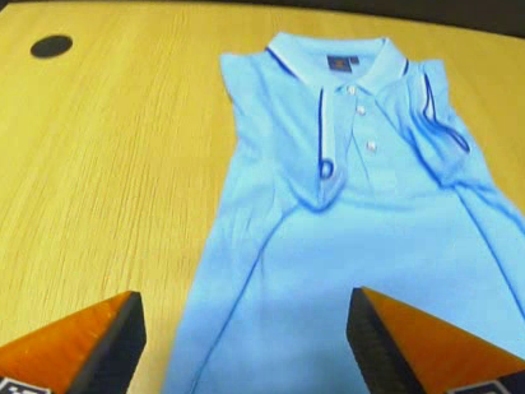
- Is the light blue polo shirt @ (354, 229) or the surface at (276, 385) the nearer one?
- The surface at (276, 385)
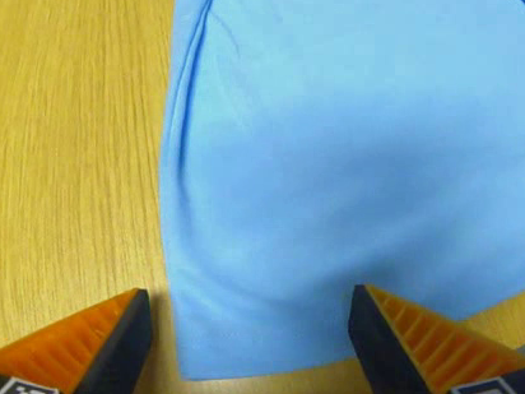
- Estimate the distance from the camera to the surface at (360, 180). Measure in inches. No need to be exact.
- 7 inches
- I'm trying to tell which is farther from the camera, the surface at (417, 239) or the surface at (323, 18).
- The surface at (323, 18)
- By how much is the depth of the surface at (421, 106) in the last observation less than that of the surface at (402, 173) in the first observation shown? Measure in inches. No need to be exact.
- 6 inches
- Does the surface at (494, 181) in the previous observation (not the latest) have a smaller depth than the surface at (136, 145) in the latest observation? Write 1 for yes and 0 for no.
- 0
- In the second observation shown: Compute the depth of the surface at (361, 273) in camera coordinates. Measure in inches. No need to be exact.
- 6 inches
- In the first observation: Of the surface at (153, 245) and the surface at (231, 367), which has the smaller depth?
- The surface at (231, 367)
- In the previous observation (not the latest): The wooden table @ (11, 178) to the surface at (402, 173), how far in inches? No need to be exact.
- 13 inches
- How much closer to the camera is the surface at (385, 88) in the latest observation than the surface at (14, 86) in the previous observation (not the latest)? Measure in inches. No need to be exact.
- 7 inches
